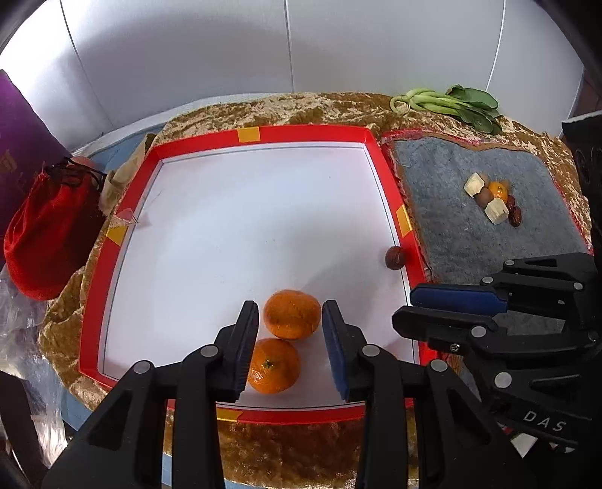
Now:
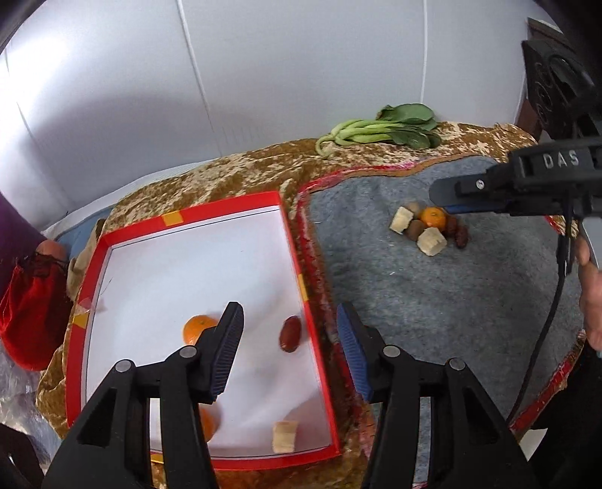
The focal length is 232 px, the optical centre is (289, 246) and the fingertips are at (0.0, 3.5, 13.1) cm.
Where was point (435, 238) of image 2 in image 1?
[502, 208]
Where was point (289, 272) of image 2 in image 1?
[380, 205]
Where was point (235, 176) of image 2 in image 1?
[315, 110]
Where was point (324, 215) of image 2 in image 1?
[411, 161]
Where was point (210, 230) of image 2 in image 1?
[287, 154]
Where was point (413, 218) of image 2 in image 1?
[484, 186]
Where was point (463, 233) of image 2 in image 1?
[518, 213]
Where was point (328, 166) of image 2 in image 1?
[407, 122]
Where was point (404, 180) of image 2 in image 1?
[473, 153]
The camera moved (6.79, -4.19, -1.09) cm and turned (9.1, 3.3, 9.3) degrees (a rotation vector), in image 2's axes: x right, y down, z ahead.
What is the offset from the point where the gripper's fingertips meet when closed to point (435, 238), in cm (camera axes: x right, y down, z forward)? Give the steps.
Match in image 1: (502, 208)
Lens distortion: too large to triangulate
Estimated depth ≈ 20.5 cm
Right of the camera ≈ 15.1 cm
Down from the camera ≈ -0.8 cm
From the fingertips = (right, down, depth) − fingertips = (15.1, -0.8, 20.5) − (0.0, 3.5, 13.1) = (15.1, -4.3, 7.4) cm
Between the fingers? no
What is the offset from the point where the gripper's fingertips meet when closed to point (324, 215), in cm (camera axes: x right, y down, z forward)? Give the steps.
Match in image 1: (411, 161)
Lens distortion: too large to triangulate
Estimated depth ≈ 24.4 cm
Right of the camera = (x − centre x) × depth / focal length = (324 − 289) × 24.4 / 232 = 3.7 cm
Down from the camera = (y − centre y) × depth / focal length = (215 − 246) × 24.4 / 232 = -3.3 cm
From the fingertips = (right, down, depth) − fingertips = (3.7, -3.3, 24.4) − (0.0, 3.5, 13.1) = (3.7, -6.8, 11.3) cm
Between the fingers? no
